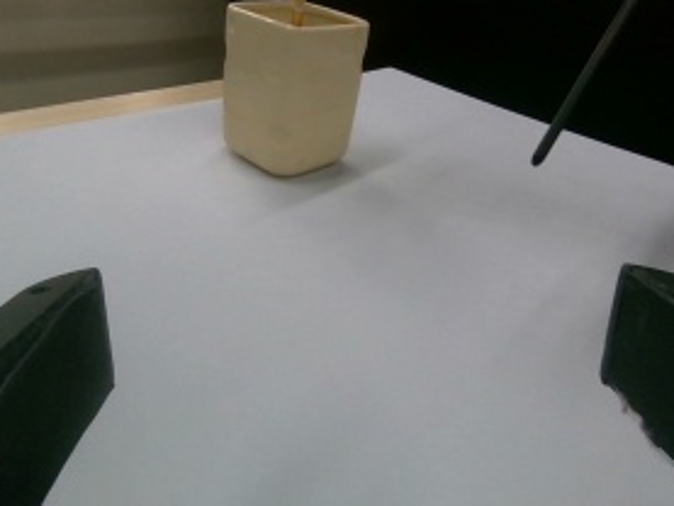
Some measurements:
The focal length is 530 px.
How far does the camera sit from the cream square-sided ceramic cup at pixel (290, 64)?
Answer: About 34.5 cm
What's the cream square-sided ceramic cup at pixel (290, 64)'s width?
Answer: About 9.6 cm
